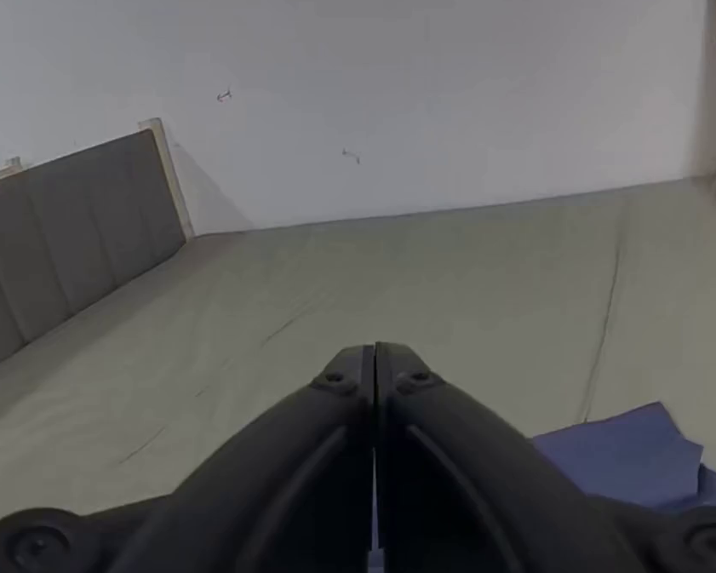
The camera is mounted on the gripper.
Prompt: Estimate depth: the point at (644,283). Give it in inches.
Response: Maybe 25.1 inches.

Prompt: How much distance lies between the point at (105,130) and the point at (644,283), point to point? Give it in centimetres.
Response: Roughly 157.7 centimetres.

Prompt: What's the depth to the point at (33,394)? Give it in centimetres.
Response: Its depth is about 72.8 centimetres.

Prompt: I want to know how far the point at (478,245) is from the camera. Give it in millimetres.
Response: 921 millimetres.

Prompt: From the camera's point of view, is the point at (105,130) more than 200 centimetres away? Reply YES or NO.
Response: NO

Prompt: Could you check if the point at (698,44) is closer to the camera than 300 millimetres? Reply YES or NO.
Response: NO

